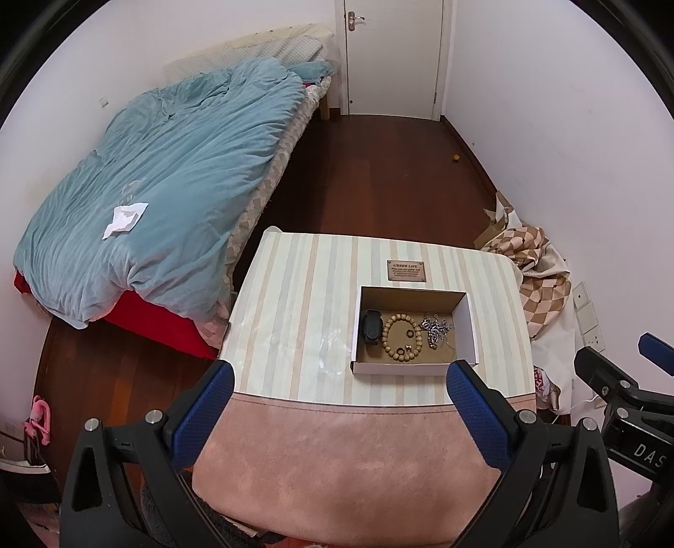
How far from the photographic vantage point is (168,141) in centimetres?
75.3

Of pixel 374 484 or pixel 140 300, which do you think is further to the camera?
pixel 140 300

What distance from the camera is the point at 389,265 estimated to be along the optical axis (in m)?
0.500

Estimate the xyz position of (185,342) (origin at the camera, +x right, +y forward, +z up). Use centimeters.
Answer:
(-41.8, 60.4, -15.3)

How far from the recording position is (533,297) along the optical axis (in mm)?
711

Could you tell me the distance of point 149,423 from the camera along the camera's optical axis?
58 millimetres

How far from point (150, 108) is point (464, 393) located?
6.856ft

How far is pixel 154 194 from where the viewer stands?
42.2 cm

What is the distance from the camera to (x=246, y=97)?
0.889m

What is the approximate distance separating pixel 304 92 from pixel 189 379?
4.628 ft

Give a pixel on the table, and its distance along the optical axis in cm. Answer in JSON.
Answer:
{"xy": [295, 304], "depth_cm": 46.2}

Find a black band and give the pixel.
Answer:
(372,327)

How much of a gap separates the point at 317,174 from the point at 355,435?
1.440 metres

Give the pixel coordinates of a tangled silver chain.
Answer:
(436, 330)

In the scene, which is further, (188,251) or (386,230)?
(386,230)

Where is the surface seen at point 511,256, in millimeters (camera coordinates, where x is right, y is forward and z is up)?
(605, 759, 101)

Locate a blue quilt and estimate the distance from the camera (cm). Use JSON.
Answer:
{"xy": [169, 190], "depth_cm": 43.3}

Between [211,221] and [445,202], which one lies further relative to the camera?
[445,202]

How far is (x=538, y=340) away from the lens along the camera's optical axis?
0.670 metres

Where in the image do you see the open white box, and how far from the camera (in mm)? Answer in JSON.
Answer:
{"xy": [415, 369], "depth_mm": 344}

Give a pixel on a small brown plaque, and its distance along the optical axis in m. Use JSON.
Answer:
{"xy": [407, 270], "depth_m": 0.493}

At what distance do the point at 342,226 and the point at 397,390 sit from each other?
94.1 cm

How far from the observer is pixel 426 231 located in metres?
1.170
